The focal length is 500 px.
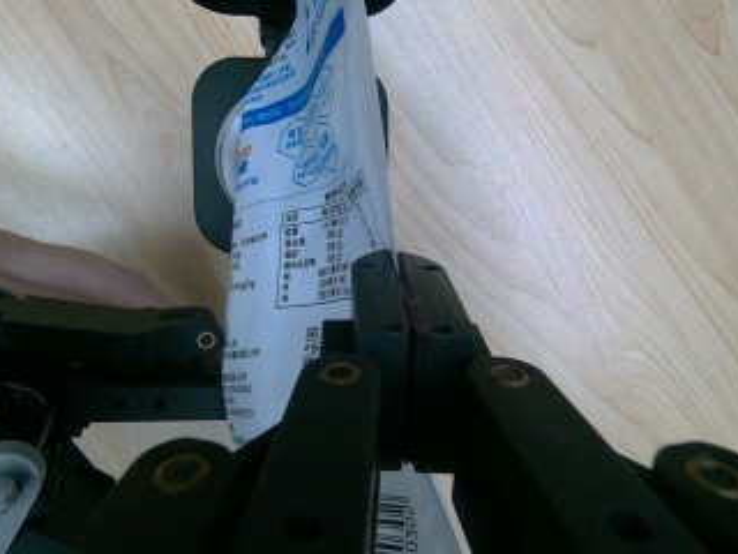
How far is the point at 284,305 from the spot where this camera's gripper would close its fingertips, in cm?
3.8

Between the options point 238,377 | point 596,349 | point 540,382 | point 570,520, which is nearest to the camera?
point 570,520

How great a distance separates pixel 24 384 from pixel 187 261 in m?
0.15

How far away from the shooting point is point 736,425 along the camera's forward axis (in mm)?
323

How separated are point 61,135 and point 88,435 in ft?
0.52

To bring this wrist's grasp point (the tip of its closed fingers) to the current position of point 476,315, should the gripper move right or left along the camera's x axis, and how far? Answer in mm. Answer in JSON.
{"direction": "right", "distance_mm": 56}

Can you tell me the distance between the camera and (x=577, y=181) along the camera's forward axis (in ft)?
0.96

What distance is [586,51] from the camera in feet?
0.93

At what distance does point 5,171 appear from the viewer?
9.77 inches

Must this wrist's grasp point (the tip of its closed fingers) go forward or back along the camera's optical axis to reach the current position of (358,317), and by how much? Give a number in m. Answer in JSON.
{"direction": "back", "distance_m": 0.028}

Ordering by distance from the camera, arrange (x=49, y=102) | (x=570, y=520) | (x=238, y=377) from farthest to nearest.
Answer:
(x=49, y=102) > (x=238, y=377) > (x=570, y=520)

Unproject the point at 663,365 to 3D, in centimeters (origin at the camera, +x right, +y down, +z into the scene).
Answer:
(17.9, 5.4, 31.1)

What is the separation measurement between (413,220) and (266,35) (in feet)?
0.43

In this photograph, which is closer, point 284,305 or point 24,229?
point 284,305

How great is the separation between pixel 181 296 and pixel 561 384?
0.739 feet

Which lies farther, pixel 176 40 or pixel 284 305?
pixel 176 40

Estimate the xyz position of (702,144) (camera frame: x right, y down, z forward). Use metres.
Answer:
(0.196, -0.078, 0.300)

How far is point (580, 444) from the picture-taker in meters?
0.06

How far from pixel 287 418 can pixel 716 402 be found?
34.7cm

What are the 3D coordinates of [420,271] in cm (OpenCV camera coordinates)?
(1.1, -0.1, 10.9)

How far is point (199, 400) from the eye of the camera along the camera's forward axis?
13.8cm

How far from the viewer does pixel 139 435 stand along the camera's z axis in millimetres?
270

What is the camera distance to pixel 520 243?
290 mm

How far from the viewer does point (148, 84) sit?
25.4 cm

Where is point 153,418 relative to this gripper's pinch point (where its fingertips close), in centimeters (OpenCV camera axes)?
(-6.4, 3.2, 2.2)

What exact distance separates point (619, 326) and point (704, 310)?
0.185 ft

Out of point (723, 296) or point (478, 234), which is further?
point (723, 296)
